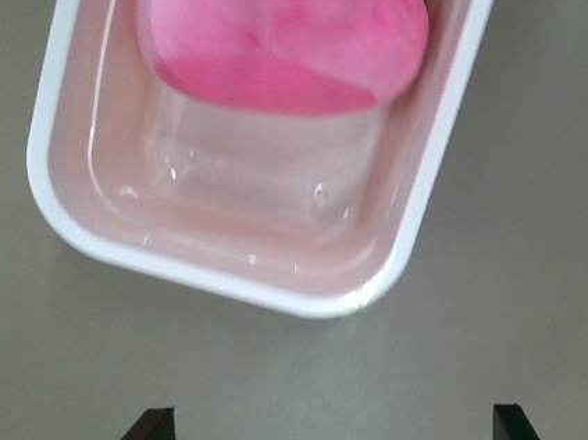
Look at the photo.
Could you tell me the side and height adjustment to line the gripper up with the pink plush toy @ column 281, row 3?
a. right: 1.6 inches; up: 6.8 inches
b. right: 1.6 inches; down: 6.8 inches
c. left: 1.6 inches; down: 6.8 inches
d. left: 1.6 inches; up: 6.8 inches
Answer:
d
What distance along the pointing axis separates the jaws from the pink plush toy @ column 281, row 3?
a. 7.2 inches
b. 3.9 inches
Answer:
a
